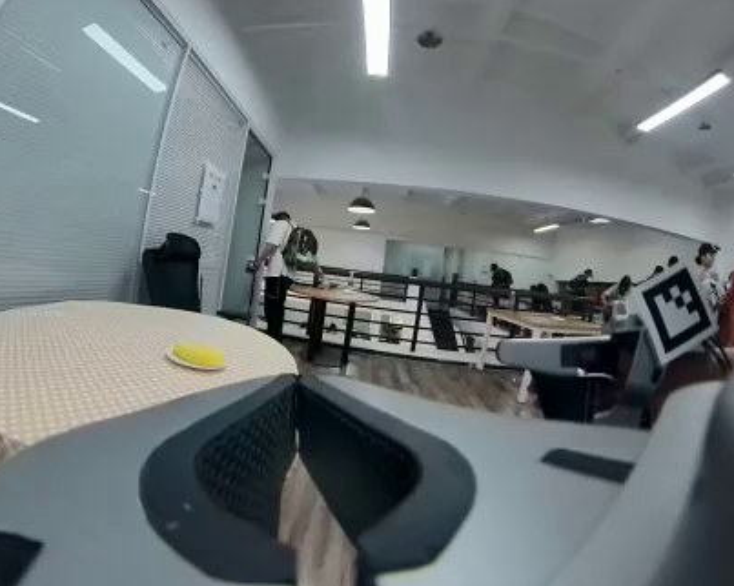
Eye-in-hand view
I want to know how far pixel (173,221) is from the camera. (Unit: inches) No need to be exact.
Close to 56 in.
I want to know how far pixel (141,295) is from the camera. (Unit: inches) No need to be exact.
Close to 49 in.
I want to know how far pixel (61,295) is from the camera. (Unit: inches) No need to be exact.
Close to 28 in.
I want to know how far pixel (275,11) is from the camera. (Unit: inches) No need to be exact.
Close to 63 in.
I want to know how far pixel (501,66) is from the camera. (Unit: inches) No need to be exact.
Close to 94 in.
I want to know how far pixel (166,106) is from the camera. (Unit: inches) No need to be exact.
Close to 42 in.
